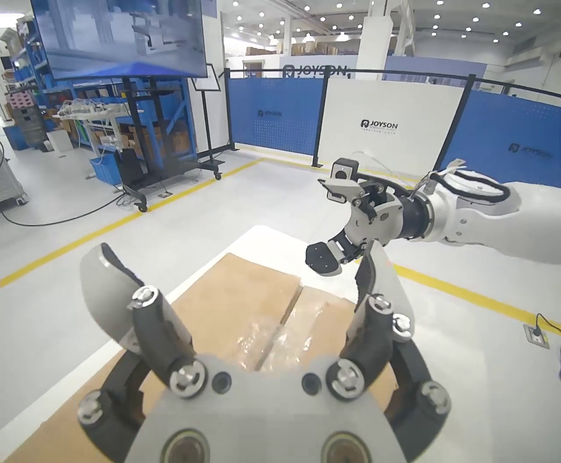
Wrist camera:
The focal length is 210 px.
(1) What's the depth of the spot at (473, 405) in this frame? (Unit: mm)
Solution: Roughly 295 millimeters.
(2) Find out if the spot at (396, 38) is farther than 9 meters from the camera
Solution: No.
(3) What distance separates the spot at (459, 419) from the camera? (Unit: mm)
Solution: Roughly 280 millimeters.
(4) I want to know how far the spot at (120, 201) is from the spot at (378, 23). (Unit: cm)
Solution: Roughly 445.8 centimeters.
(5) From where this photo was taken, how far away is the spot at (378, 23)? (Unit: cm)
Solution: Roughly 299.4 centimeters.
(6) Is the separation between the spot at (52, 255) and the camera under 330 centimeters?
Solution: Yes.
